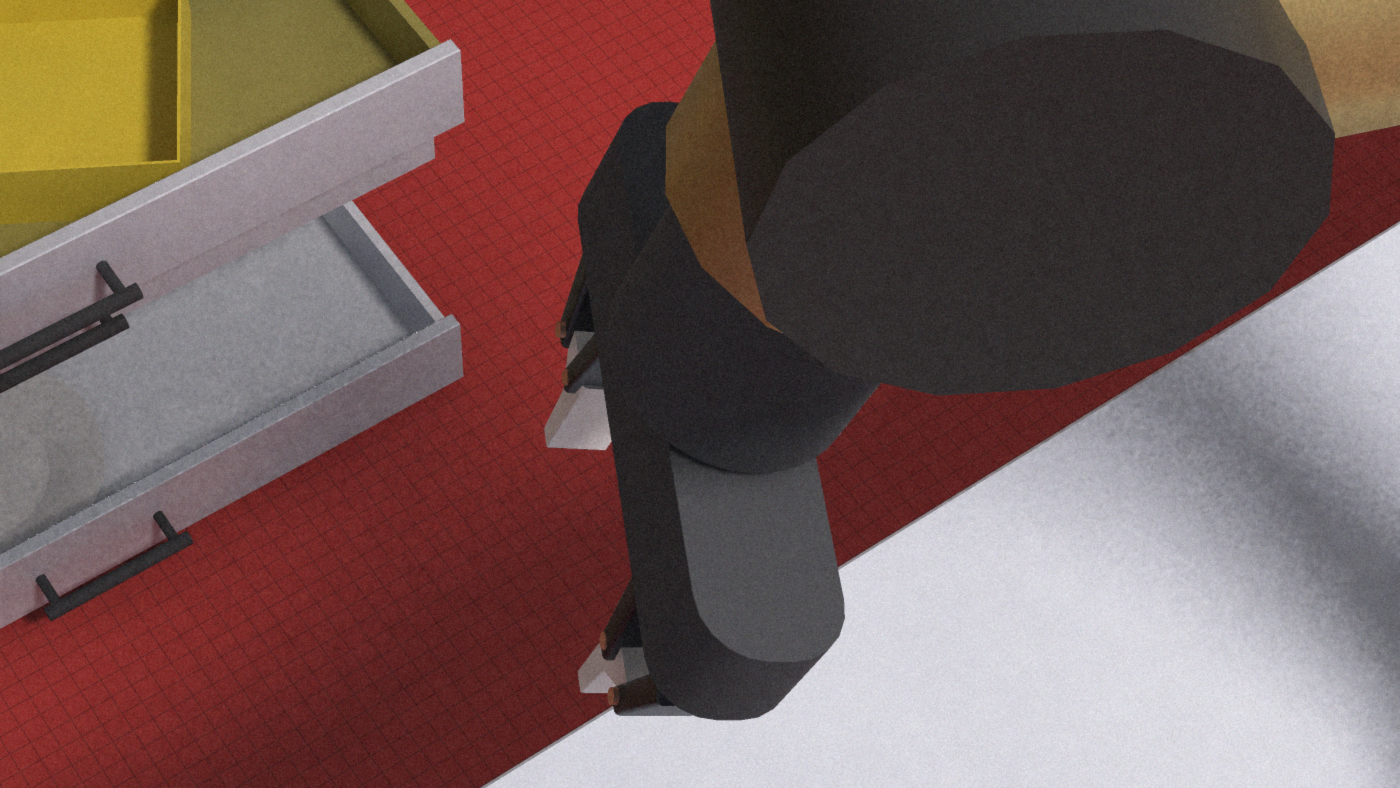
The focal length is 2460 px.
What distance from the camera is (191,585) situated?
72.04 inches

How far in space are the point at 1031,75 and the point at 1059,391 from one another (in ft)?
5.166

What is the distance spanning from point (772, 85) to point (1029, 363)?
3.38 inches

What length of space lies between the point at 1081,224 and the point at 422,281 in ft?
5.191

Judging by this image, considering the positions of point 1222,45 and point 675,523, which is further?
point 675,523

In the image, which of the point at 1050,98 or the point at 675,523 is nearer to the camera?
the point at 1050,98

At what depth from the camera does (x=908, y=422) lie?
1.939 m

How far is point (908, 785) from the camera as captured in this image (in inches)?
39.53

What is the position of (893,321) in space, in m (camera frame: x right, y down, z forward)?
(0.036, -0.014, 0.460)

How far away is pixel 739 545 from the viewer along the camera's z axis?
555 millimetres

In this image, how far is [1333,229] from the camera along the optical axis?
6.777 feet

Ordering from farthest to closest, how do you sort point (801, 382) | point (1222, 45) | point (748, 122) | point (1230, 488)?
1. point (1230, 488)
2. point (801, 382)
3. point (748, 122)
4. point (1222, 45)

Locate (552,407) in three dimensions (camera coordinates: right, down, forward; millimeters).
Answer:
(-116, 11, 1932)

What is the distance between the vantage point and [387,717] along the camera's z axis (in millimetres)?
1777

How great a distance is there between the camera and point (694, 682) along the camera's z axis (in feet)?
1.823

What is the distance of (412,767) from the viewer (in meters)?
1.756

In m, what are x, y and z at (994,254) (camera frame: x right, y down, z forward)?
(0.053, -0.025, 0.446)

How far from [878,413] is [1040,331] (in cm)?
147.6

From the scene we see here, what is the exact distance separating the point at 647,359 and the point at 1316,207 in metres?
0.164

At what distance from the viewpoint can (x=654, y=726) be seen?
3.327 ft

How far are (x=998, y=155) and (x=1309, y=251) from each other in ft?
5.559

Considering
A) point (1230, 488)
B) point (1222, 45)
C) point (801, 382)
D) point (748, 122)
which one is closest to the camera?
point (1222, 45)

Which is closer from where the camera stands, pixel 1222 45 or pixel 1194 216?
pixel 1222 45
